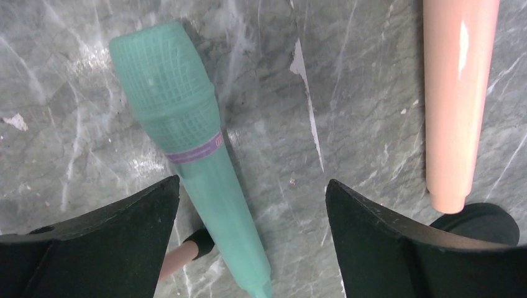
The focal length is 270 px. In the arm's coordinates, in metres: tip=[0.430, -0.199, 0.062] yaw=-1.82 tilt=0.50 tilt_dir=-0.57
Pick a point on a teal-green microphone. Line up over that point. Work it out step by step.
Teal-green microphone: at (160, 69)
Spot straight below the gripper: (243, 147)
Offset right in the image ~ -0.041 m
Offset up in the image ~ 0.061 m
Image right, in the arm's axes = (cos(yaw), sin(yaw)) = (cos(-1.82), sin(-1.82)) = (-0.247, -0.969)
Image up, in the arm's axes = (-sin(yaw), cos(yaw)) = (0.969, -0.247)
Move = offset right * image right + offset up * image up = -0.041 * (-0.247, -0.969) + 0.061 * (0.969, -0.247) = (0.069, 0.025) m
Goal = tip + move = (0.430, -0.199) + (0.069, 0.025) = (0.499, -0.174) m
Distance to move = sqrt(0.069**2 + 0.025**2) = 0.073 m
Already lined up (within 0.02 m)? 0.073 >= 0.02, so no
